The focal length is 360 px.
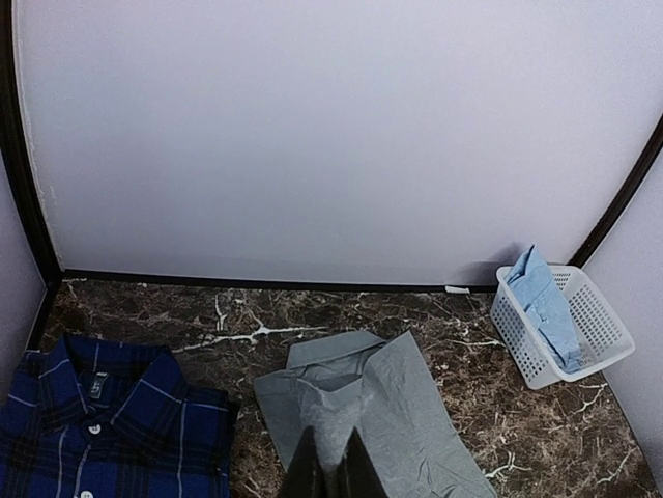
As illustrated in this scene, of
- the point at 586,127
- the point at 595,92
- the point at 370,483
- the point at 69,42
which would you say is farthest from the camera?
the point at 586,127

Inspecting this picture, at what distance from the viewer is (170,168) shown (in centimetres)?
45.8

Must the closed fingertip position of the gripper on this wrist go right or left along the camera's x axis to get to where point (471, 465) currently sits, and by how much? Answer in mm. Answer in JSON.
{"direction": "right", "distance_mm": 209}

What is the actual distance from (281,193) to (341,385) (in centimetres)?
29.2

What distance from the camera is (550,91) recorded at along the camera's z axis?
46.2 cm

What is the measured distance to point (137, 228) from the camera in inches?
20.19

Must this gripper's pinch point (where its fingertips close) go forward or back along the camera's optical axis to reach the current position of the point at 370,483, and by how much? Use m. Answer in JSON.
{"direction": "back", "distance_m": 0.031}

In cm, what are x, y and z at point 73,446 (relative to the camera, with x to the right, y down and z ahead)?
(-24.2, 19.0, 24.9)

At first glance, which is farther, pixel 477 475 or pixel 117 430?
pixel 477 475

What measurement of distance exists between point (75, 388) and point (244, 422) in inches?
8.65

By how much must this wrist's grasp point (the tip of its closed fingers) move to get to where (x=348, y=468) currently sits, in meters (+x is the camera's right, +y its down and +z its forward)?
(0.003, -0.006, -0.024)

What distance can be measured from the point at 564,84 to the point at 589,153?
0.632ft

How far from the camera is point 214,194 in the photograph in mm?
500

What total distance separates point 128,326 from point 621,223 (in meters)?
1.079

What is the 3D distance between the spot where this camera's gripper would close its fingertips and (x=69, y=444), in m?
0.323

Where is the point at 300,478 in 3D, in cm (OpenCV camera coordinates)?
(-0.5, 4.8, 6.4)

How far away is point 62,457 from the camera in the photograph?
238 mm

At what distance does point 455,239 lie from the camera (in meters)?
0.653

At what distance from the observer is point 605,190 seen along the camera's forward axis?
25.35 inches

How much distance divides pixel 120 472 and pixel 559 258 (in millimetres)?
984

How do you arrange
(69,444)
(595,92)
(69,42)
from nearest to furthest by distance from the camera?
(69,444)
(69,42)
(595,92)

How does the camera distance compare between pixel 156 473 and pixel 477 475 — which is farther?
pixel 477 475

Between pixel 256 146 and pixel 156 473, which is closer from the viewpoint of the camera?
pixel 156 473

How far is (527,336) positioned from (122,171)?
0.708 metres

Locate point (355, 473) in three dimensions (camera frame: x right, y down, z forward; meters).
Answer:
(0.007, 0.048, 0.066)

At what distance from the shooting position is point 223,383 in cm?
45.5

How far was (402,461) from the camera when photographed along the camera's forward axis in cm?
41.2
